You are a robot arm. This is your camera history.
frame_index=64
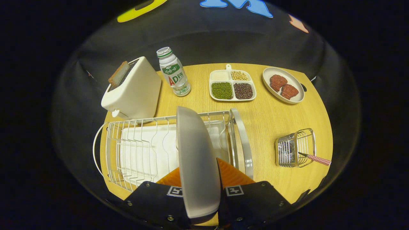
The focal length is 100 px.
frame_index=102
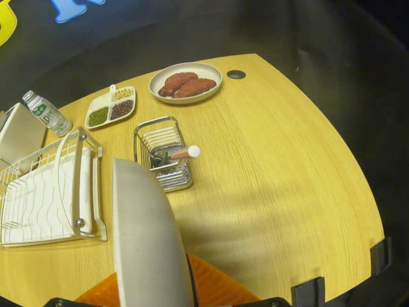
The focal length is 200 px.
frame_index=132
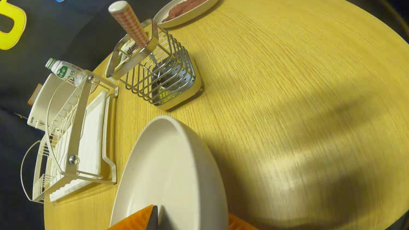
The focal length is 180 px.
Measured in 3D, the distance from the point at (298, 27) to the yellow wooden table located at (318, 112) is 155 millimeters.
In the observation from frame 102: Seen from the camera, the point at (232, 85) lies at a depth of 496 millimeters.
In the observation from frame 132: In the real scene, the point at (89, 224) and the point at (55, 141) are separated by 425 millimeters, point to point.
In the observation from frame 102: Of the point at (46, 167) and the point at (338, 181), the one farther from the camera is the point at (46, 167).
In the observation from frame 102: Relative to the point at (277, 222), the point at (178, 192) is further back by 55 millimeters.
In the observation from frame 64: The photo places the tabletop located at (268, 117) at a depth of 289 millimeters.
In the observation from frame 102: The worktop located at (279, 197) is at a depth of 304 millimeters.
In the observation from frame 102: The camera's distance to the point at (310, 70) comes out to 659 millimeters.
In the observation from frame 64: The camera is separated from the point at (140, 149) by 277 millimeters.
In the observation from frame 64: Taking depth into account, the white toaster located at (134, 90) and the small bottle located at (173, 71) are 119 millimeters apart.
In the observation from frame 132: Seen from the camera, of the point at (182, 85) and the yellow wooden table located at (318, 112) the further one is the point at (182, 85).
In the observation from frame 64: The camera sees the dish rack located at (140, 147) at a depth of 279 millimeters.
